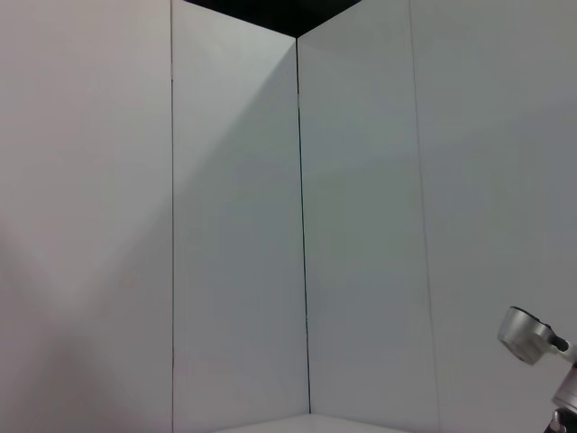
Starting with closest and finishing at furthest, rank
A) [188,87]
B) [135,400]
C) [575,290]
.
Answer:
1. [575,290]
2. [135,400]
3. [188,87]

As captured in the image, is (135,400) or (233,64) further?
(233,64)

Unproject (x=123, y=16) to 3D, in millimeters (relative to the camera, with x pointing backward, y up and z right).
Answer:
(-1256, 461, -358)

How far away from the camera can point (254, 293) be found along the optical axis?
136.3cm

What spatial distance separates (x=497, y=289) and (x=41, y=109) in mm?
963

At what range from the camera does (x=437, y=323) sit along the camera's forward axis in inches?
45.47

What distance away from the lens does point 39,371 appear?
103.5cm

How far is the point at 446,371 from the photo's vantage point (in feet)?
3.711

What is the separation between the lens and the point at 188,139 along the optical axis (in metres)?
1.318

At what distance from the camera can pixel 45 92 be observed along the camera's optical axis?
1.123 meters

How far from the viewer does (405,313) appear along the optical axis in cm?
121.7

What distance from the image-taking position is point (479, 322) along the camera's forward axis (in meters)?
1.083

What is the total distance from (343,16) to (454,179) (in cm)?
58.7

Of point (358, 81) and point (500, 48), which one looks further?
point (358, 81)

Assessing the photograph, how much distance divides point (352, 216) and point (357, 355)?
338 mm

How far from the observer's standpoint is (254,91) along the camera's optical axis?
1471 millimetres

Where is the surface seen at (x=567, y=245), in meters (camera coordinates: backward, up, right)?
(-0.967, -0.045, 0.497)

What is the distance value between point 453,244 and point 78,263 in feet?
2.506

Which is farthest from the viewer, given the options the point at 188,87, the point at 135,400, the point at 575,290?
the point at 188,87

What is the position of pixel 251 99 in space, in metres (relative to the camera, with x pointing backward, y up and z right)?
(-1.459, 0.320, -0.080)

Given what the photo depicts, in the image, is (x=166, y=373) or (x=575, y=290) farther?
(x=166, y=373)

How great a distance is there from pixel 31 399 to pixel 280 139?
86.3 cm

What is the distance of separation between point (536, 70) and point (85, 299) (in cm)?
97.7
